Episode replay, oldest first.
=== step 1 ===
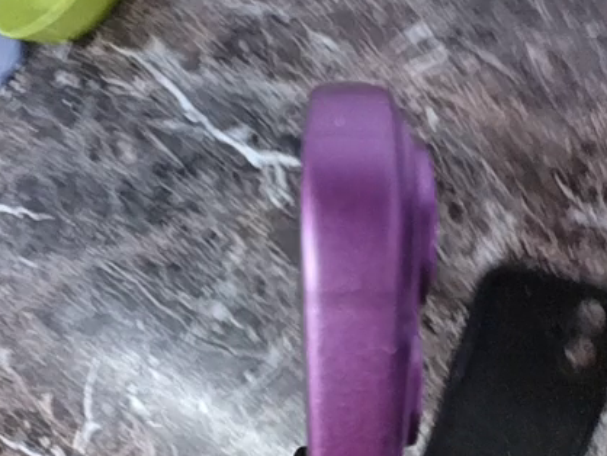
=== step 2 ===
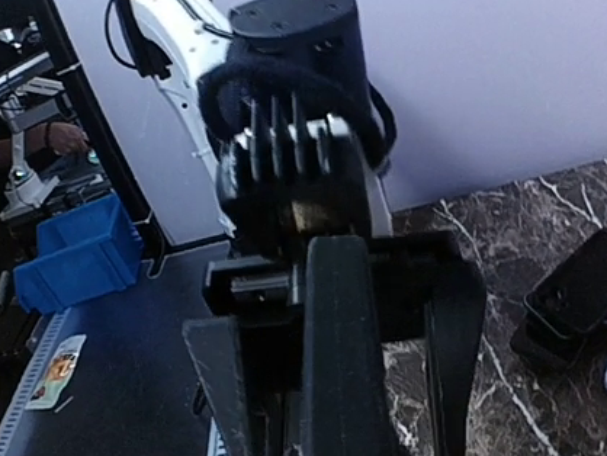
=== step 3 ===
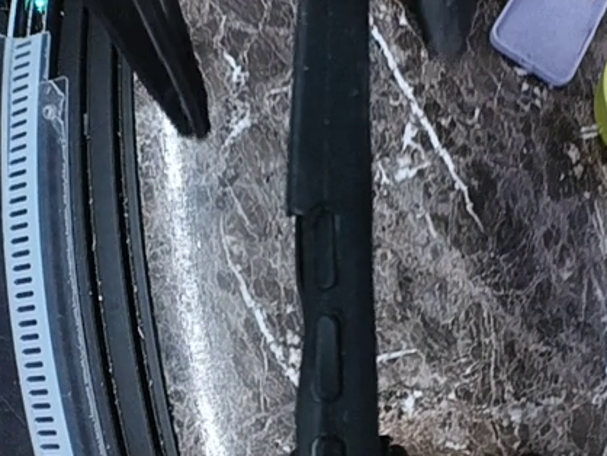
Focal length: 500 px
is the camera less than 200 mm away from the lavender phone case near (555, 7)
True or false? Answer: false
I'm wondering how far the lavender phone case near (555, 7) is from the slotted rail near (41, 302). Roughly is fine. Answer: 479 mm
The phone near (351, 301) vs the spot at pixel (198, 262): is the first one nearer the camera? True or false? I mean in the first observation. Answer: true
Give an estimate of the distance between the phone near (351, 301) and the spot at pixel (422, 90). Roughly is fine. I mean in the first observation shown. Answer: 213 mm
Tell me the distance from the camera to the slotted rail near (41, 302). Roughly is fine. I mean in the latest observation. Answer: 348 mm
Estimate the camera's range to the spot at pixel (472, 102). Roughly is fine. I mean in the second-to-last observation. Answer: 703 mm
